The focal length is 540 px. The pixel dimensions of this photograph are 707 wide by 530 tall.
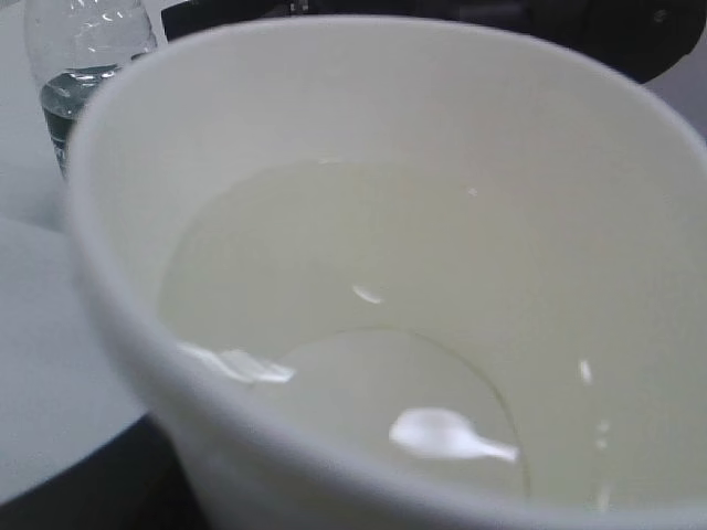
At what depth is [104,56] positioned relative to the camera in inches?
10.84

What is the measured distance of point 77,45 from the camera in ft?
0.88

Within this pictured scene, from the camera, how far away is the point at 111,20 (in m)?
0.27

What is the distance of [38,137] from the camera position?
40.1cm

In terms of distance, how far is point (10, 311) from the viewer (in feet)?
0.92

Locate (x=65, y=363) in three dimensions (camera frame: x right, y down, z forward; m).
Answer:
(-0.137, 0.056, 0.261)

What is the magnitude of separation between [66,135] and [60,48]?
0.04 metres

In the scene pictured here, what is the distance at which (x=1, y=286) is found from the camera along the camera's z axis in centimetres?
29.2

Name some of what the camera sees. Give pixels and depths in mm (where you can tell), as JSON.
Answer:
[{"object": "cup", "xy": [442, 210]}, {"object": "bottle", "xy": [83, 60], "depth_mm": 272}]

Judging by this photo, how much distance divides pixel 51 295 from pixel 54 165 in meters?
0.13

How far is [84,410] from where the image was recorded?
0.24 metres

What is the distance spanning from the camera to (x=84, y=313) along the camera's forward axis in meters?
0.28

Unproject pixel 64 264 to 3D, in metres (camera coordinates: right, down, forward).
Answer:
(-0.163, 0.010, 0.310)
